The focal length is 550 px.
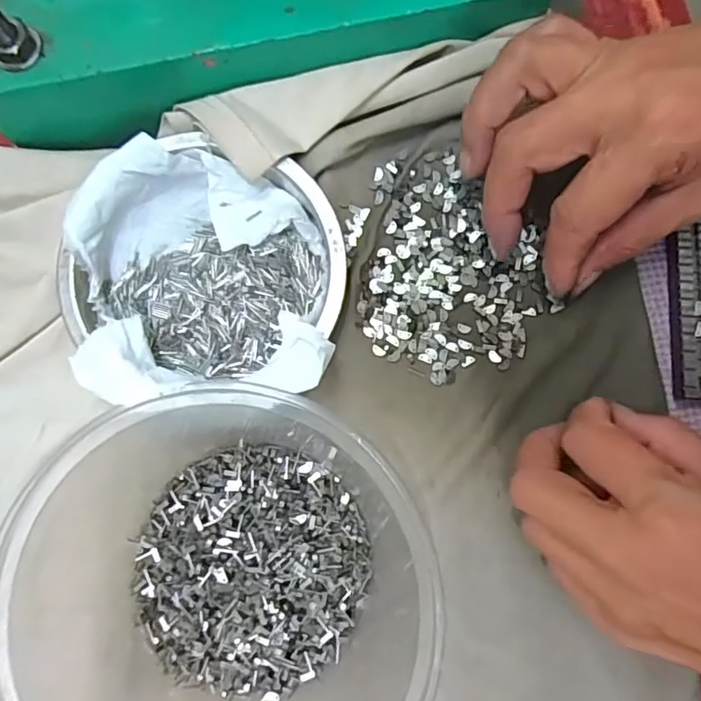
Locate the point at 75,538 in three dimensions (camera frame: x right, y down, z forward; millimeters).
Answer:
(-103, 70, 204)

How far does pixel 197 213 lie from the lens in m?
0.264

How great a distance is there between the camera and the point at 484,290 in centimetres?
25.4

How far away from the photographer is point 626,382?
243 millimetres

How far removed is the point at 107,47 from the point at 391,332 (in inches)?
6.66

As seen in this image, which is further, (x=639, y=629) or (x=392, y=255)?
(x=392, y=255)

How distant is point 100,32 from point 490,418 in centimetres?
23.3

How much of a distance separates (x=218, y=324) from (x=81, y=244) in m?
0.068

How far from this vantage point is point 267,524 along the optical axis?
0.765 ft

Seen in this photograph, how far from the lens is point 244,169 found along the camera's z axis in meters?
0.242

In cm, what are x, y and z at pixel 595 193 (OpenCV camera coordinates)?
(8.9, -5.7, 19.9)

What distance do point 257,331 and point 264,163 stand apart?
0.076 metres

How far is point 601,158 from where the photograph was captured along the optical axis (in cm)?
19.7

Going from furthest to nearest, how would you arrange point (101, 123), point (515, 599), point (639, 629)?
point (101, 123) → point (515, 599) → point (639, 629)

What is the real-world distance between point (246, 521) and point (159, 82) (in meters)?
0.193

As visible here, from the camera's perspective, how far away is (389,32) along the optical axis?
239 mm

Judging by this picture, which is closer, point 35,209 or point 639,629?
point 639,629

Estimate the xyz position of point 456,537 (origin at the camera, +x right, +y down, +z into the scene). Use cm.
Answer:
(4.6, 8.1, 23.6)

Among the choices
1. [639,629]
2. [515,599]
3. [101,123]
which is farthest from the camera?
[101,123]

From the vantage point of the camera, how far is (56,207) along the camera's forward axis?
252mm

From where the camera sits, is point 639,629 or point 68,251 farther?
point 68,251

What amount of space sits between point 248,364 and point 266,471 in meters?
0.050

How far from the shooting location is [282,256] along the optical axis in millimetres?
259
